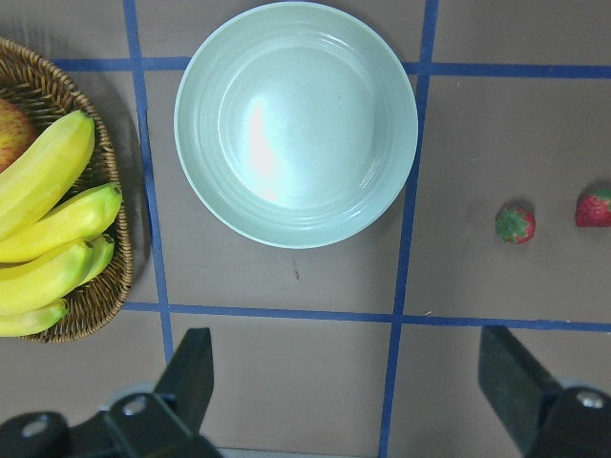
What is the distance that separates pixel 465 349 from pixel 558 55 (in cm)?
28.4

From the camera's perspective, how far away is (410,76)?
0.36 metres

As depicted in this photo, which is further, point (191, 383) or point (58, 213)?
point (58, 213)

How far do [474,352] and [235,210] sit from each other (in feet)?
0.92

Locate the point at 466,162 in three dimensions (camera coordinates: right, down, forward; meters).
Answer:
(0.133, -0.056, 0.386)

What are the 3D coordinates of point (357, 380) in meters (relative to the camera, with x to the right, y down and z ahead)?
(0.048, 0.163, 0.477)

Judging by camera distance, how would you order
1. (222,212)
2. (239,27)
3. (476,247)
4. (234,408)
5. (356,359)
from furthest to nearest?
(234,408)
(356,359)
(476,247)
(222,212)
(239,27)

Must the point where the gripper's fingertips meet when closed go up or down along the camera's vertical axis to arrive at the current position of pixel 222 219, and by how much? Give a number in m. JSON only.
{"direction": "up", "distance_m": 0.045}

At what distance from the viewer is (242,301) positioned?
0.45 metres

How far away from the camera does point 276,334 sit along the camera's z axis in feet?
1.51

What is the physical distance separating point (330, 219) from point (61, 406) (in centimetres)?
39.4

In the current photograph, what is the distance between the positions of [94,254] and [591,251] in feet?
1.44

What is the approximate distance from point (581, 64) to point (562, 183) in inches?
3.87

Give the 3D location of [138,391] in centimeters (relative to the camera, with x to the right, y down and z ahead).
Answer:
(-19.5, 18.4, 50.0)

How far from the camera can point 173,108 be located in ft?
1.26

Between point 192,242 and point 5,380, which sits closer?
point 192,242

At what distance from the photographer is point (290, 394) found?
1.603 ft

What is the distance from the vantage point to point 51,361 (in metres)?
0.49

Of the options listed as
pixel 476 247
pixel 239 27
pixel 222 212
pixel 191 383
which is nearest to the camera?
pixel 191 383

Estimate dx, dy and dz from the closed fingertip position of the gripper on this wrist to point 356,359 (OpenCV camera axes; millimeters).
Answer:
(34, 99, 308)

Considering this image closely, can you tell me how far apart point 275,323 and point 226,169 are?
0.17 meters

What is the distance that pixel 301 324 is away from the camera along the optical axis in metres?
0.46

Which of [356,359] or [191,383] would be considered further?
[356,359]

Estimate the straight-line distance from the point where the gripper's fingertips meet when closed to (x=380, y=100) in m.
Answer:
0.25

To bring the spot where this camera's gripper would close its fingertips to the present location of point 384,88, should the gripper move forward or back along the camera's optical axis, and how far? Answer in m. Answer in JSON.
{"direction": "forward", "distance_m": 0.196}

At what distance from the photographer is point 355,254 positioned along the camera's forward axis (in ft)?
1.39

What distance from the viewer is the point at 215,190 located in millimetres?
387
